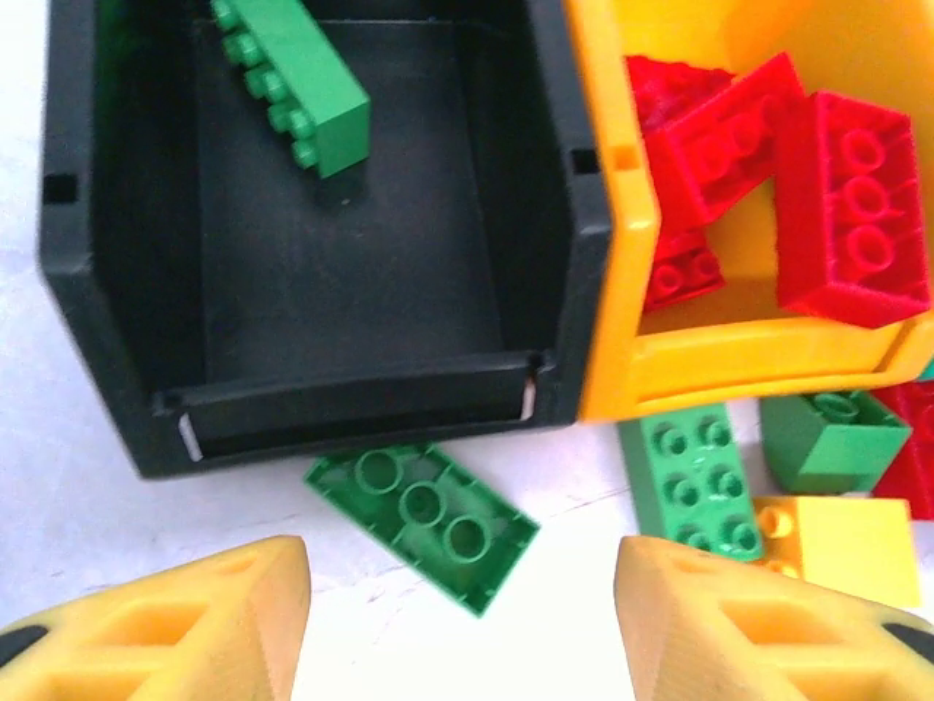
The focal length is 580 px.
Comparing the green block @ (689,485) with the green lego @ (832,441), which one lies closer to the fingertips of the gripper?
The green block
Does the black bin @ (257,307) need moving right or left to be centred horizontally in the frame?
Right
Right or left: which way would the red lego @ (848,197) need to move to be horizontally centred in the frame?
Left
On the screen, to get to the black bin @ (257,307), which vertical direction does the green lego @ (832,441) need to take?
Up
